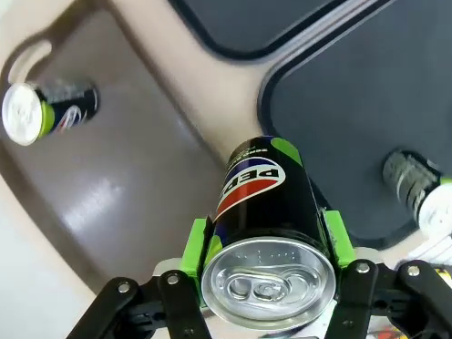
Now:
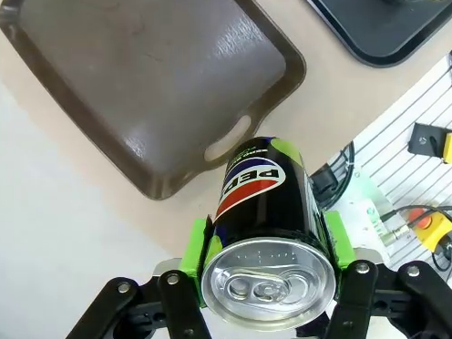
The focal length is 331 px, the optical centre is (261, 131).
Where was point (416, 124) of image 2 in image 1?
[400, 260]
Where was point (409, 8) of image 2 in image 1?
hidden
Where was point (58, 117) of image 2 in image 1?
[43, 238]
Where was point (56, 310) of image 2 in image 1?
out of view
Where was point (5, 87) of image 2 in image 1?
out of view
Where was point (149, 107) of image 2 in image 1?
[132, 254]
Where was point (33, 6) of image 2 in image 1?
hidden
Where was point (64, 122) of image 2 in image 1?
[49, 244]
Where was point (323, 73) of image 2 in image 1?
hidden
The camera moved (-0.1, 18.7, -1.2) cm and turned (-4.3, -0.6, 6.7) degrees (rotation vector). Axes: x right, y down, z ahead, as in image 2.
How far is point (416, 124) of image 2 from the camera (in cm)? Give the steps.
Match in image 1: (400, 260)
Lens distortion: too large to triangulate
Estimated depth ≈ 59.3 cm
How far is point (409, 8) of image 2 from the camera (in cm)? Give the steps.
Match in image 1: hidden, so can't triangulate
Estimated depth ≈ 38.8 cm
